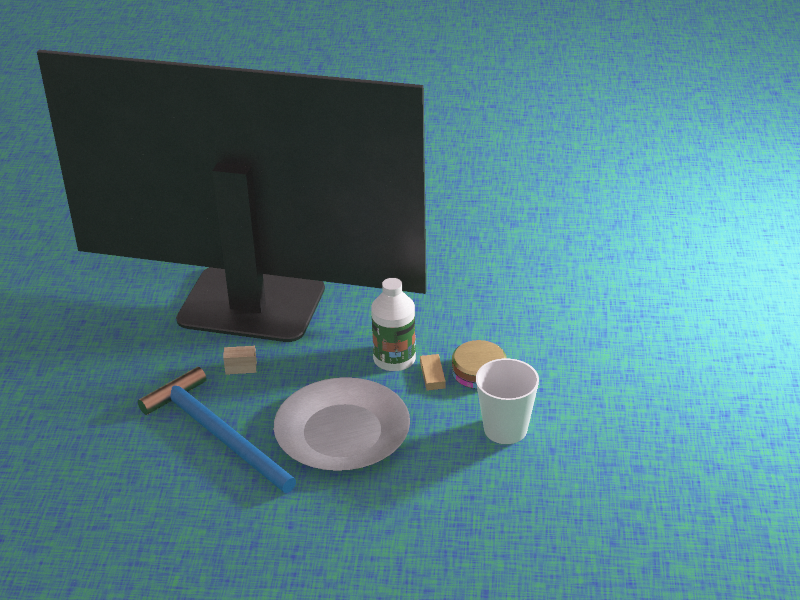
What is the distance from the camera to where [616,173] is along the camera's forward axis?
254.8 centimetres

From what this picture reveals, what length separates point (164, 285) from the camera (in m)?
2.298

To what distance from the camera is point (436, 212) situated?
2.457 m

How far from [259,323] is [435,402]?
342 millimetres

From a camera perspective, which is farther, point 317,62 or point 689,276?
point 317,62

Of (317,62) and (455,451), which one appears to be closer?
(455,451)

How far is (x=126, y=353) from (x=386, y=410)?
0.450 metres

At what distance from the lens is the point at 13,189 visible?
2.554 metres

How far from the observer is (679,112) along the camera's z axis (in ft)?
8.946

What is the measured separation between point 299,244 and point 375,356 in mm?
218

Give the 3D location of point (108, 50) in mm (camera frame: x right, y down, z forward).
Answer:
(-655, -561, 3007)

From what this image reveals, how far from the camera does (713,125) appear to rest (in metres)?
2.682

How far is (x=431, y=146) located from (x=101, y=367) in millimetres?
850

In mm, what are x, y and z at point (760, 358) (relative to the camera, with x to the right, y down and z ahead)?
(568, 92, 2108)

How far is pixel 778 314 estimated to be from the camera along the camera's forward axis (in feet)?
7.201

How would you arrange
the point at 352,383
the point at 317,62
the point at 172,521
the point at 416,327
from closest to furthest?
1. the point at 172,521
2. the point at 352,383
3. the point at 416,327
4. the point at 317,62

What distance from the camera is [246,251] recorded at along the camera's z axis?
214.1 cm

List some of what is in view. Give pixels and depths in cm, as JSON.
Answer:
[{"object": "block", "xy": [240, 360], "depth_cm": 209.1}, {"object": "bottle", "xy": [393, 327], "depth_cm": 205.1}]
